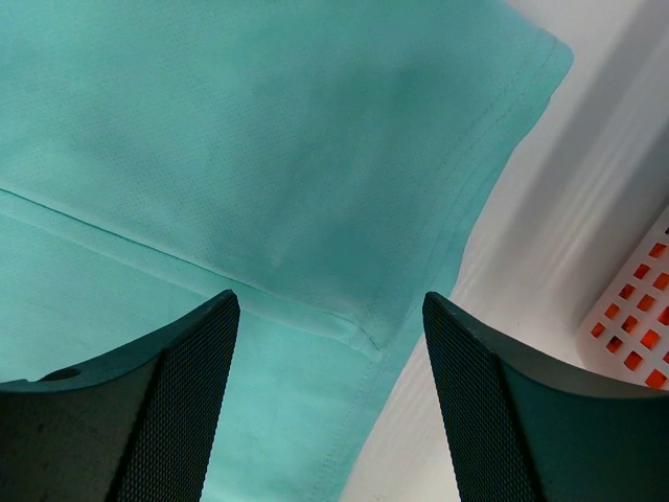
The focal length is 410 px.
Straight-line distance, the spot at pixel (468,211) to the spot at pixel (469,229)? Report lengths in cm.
0.8 cm.
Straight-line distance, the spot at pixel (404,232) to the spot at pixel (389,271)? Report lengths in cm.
1.8 cm.
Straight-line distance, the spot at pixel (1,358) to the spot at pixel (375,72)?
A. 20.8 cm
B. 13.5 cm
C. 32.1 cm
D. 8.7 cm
A
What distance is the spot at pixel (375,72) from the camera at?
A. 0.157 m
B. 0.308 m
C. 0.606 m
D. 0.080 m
A
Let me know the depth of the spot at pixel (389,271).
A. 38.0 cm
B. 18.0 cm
B
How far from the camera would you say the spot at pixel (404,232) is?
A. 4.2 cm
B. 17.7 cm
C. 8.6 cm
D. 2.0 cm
B
